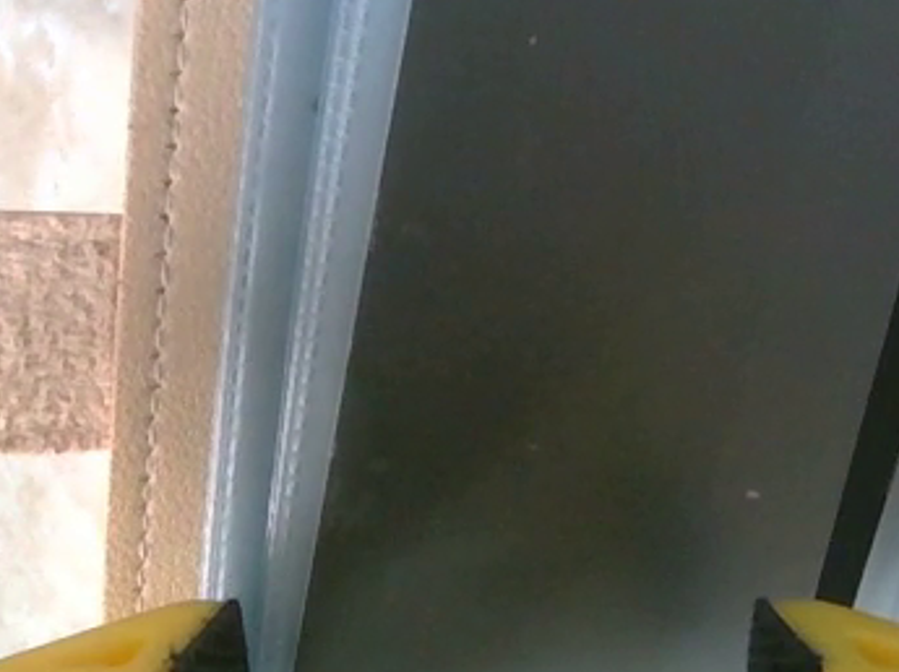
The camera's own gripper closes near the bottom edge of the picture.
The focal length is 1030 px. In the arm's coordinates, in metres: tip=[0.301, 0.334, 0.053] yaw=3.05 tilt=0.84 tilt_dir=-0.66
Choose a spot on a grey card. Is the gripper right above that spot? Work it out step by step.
Grey card: pixel (650, 282)
Where the gripper would land: (529, 637)
Gap right in the picture ~ 0.011 m
Gap up in the picture ~ 0.033 m
Picture right, in the arm's axes = (cos(yaw), sin(yaw)) = (cos(3.05), sin(3.05)) = (-0.996, 0.091)
Picture up, in the arm's axes = (-sin(yaw), cos(yaw)) = (-0.091, -0.996)
Move = gap right * picture right + gap up * picture up = 0.011 * (-0.996, 0.091) + 0.033 * (-0.091, -0.996) = (-0.014, -0.032) m
Target = tip + move = (0.301, 0.334) + (-0.014, -0.032) = (0.287, 0.302) m
Length of the move = sqrt((-0.014)**2 + (-0.032)**2) = 0.035 m
Lined up (within 0.02 m)? 0.035 >= 0.02, so no
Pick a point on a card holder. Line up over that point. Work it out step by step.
Card holder: pixel (194, 19)
Where the gripper would land: (529, 637)
Gap right in the picture ~ -0.009 m
Gap up in the picture ~ 0.054 m
Picture right, in the arm's axes = (cos(yaw), sin(yaw)) = (cos(3.05), sin(3.05)) = (-0.996, 0.091)
Picture up, in the arm's axes = (-sin(yaw), cos(yaw)) = (-0.091, -0.996)
Move = gap right * picture right + gap up * picture up = -0.009 * (-0.996, 0.091) + 0.054 * (-0.091, -0.996) = (0.004, -0.055) m
Target = tip + move = (0.301, 0.334) + (0.004, -0.055) = (0.305, 0.279) m
Length of the move = sqrt(0.004**2 + (-0.055)**2) = 0.055 m
Already lined up (within 0.02 m)? 0.055 >= 0.02, so no
